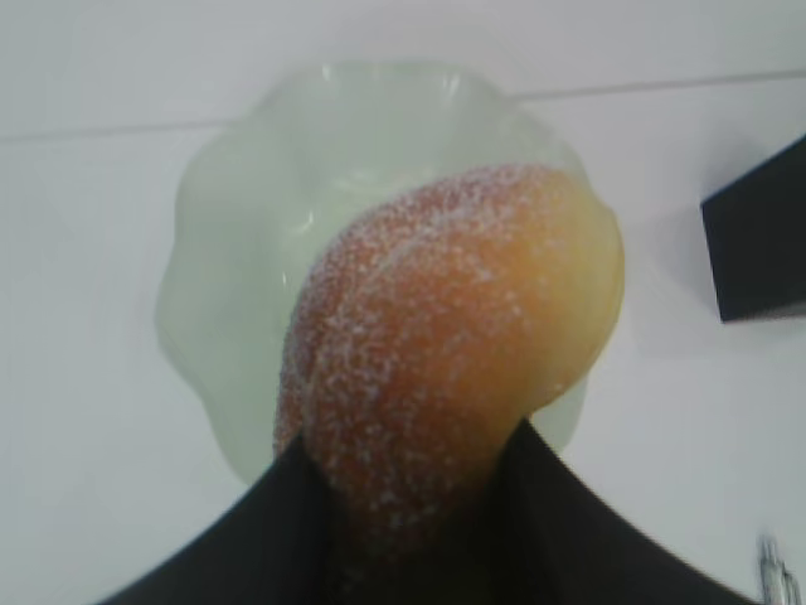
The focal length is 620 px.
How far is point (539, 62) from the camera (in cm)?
38.2
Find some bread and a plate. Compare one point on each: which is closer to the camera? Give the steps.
Bread: at (441, 366), depth ≈ 8.6 cm
Plate: at (215, 290), depth ≈ 30.4 cm
Compare the depths: 8.6 < 30.4
Closer: bread
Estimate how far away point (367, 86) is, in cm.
31.4
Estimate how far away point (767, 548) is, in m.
0.33
